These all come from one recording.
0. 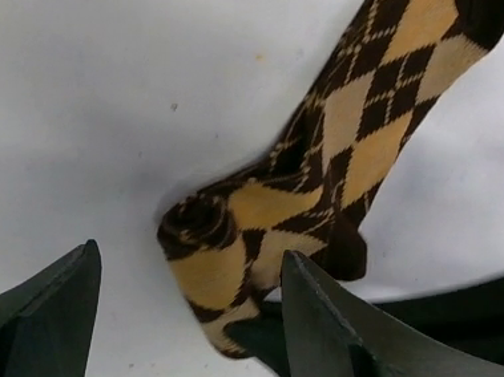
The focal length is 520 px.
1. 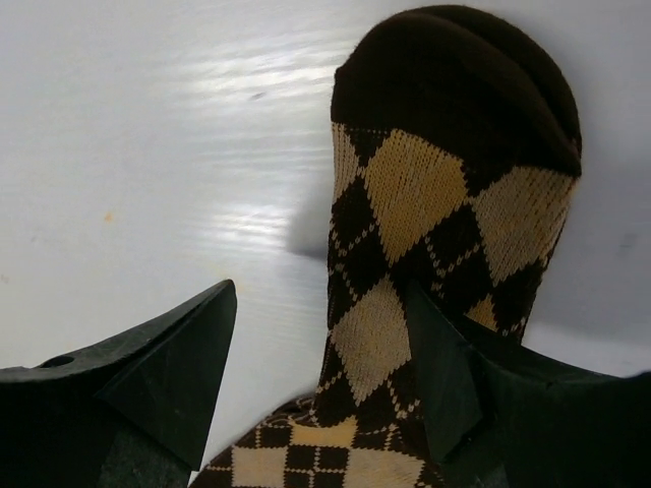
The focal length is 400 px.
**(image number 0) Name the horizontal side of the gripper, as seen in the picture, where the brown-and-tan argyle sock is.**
right

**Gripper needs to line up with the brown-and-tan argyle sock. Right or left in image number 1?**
right

